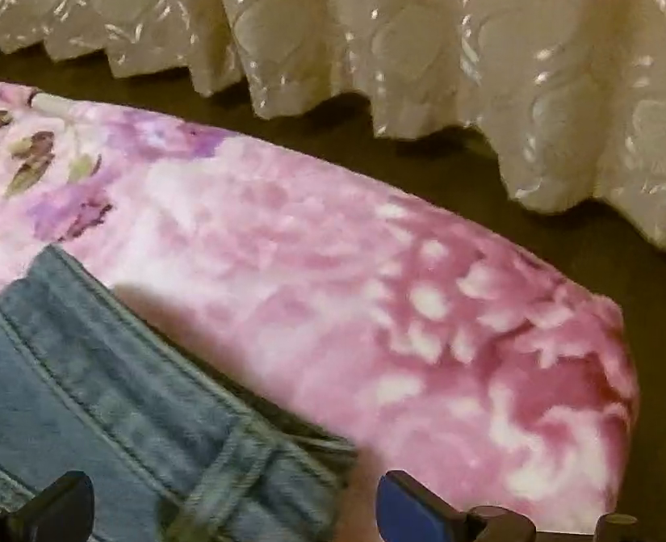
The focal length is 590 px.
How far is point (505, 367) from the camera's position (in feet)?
0.746

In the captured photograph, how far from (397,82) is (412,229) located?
2.246ft

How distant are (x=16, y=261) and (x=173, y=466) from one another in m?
0.183

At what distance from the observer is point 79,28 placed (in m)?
1.192

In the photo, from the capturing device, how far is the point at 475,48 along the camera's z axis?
0.822 meters

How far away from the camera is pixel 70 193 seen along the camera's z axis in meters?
0.317

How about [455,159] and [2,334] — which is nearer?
[2,334]

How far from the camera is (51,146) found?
13.65 inches

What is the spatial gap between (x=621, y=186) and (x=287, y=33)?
0.555 meters

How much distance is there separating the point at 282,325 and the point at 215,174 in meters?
0.104

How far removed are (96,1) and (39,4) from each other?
0.223 m

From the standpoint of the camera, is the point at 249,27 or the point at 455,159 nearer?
the point at 249,27

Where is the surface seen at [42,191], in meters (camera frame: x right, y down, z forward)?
(-0.167, -0.050, 0.323)

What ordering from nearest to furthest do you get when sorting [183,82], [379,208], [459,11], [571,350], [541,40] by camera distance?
1. [571,350]
2. [379,208]
3. [541,40]
4. [459,11]
5. [183,82]

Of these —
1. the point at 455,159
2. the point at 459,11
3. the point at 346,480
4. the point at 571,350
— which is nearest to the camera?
the point at 346,480

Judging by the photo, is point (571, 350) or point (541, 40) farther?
point (541, 40)

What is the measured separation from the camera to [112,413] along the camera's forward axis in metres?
0.184

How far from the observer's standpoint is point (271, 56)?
0.925m

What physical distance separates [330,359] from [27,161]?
24.2 cm

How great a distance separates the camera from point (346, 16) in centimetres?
87.7

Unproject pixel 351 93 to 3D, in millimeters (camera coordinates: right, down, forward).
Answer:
(41, -324, 1080)

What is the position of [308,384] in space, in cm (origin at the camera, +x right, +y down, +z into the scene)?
(-0.9, 4.3, 22.9)

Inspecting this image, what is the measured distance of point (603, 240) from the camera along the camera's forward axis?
2.953 ft
